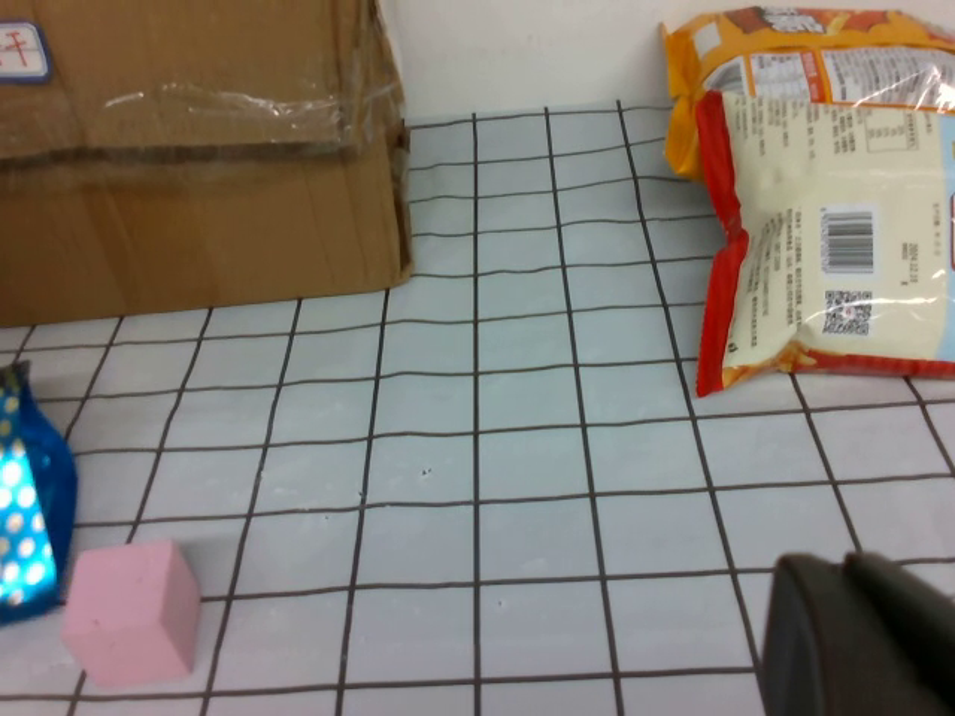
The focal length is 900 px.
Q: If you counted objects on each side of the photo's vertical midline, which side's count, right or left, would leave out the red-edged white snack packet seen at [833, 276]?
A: left
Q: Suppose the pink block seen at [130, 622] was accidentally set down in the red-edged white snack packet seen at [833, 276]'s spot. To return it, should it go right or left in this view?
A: left
